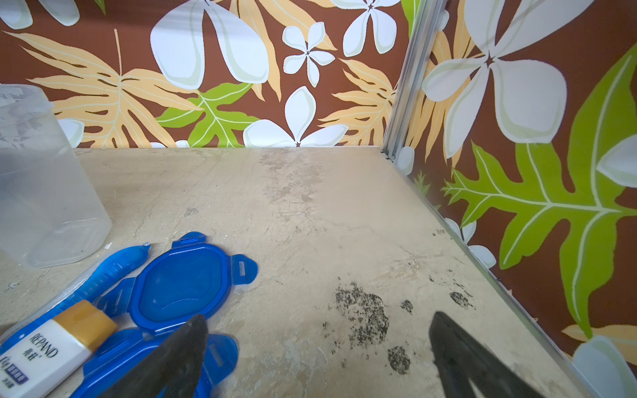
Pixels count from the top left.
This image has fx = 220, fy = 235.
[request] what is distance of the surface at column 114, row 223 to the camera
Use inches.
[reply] 10.4
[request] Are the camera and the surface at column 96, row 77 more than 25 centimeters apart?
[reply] Yep.
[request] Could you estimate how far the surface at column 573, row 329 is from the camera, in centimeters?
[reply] 23.4
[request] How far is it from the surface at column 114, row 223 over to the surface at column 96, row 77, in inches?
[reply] 10.7
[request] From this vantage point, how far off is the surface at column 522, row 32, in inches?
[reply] 10.6
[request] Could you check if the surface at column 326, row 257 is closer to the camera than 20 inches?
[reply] Yep.
